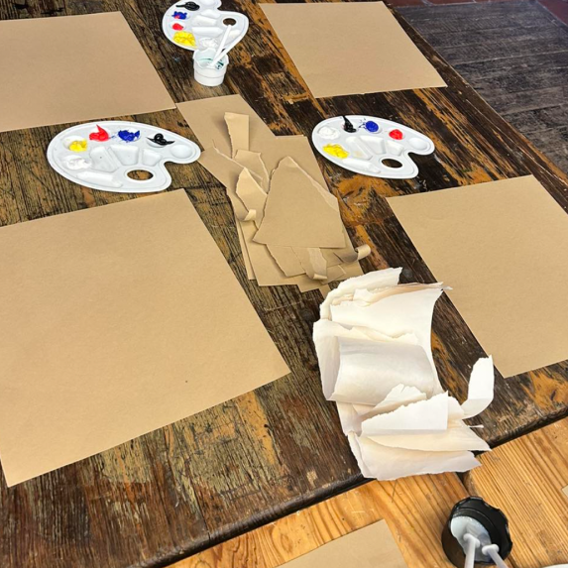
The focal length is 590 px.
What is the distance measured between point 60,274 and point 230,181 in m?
0.31

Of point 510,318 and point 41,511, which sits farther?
point 510,318

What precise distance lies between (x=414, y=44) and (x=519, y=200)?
53cm

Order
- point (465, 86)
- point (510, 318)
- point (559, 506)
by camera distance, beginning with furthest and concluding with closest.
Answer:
point (465, 86) → point (510, 318) → point (559, 506)

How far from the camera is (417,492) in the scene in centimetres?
70

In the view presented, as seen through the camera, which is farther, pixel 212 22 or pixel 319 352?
pixel 212 22

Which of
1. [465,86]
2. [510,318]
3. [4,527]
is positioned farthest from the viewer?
[465,86]

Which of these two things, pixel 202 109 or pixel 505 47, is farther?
pixel 505 47

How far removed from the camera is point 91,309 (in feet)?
2.51

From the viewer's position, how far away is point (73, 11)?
48.4 inches

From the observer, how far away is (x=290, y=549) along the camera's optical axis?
2.08ft

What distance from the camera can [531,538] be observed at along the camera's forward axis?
690 mm

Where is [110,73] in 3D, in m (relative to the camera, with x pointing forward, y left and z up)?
(1.11, 0.32, 0.39)

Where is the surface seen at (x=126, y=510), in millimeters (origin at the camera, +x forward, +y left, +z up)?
(622, 165, -236)

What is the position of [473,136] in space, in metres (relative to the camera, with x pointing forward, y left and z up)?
(1.21, -0.39, 0.30)

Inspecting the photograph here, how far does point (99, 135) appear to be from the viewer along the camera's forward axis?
99 centimetres

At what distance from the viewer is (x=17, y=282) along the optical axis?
0.78 metres

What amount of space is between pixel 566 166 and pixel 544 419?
1.68 m

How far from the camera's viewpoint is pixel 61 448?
646mm

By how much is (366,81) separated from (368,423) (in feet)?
2.74

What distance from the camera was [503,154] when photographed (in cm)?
119

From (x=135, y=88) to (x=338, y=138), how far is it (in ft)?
1.27

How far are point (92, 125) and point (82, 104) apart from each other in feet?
0.23
